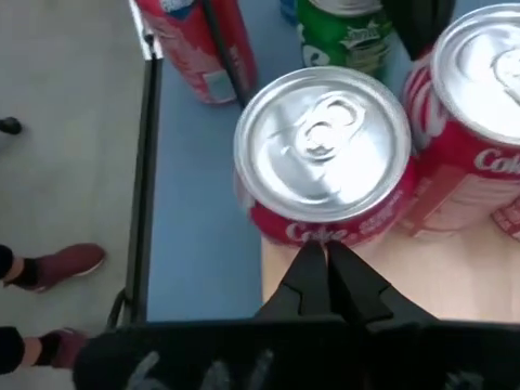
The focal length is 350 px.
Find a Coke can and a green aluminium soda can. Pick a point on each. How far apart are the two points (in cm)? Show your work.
Coke can: pixel (174, 16), depth ≈ 21.4 cm
Green aluminium soda can: pixel (346, 27), depth ≈ 18.7 cm
Difference across the image ≈ 10.3 cm
Depth difference = 21.4 - 18.7 = 2.7 cm
Straight-line distance = sqrt(difference across the image^2 + depth difference^2) = sqrt(10.3^2 + 2.7^2) = 10.6 cm
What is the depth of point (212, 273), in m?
0.26
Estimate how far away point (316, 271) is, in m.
0.08
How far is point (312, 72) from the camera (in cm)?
12.1
